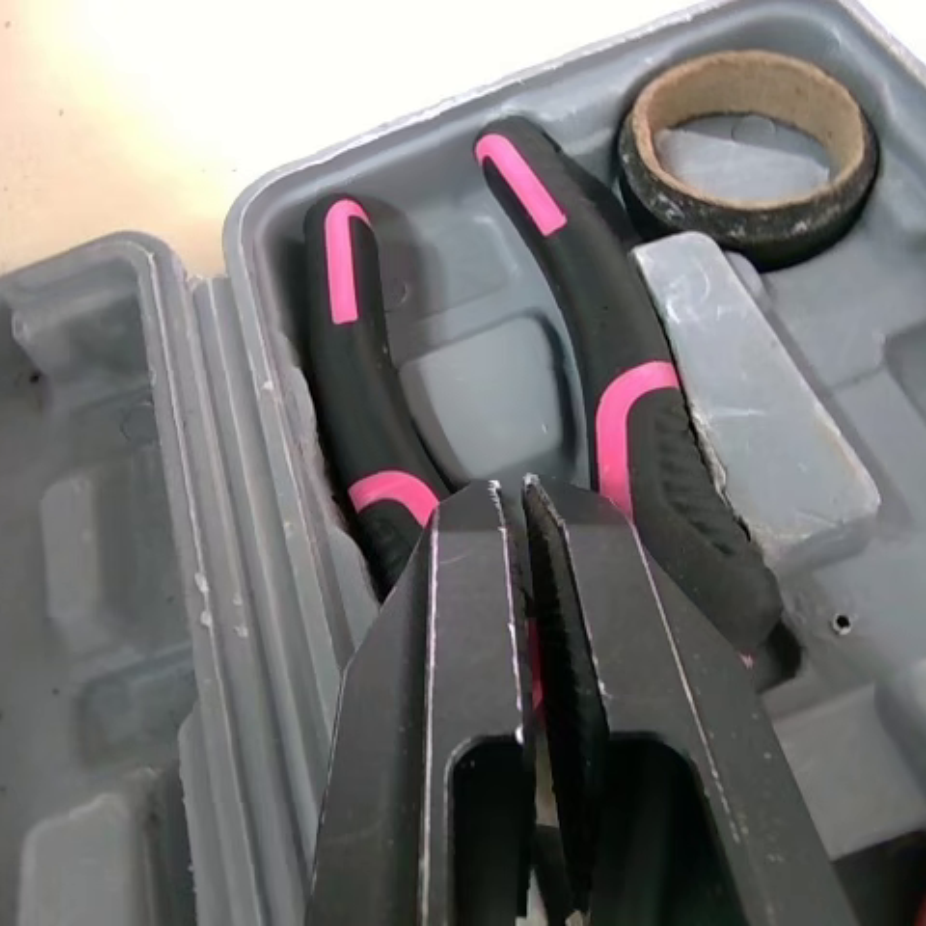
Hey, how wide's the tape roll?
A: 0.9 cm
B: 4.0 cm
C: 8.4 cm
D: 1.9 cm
B: 4.0 cm
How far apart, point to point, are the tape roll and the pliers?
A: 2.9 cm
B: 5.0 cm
A: 2.9 cm
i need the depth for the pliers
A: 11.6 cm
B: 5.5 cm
A: 11.6 cm
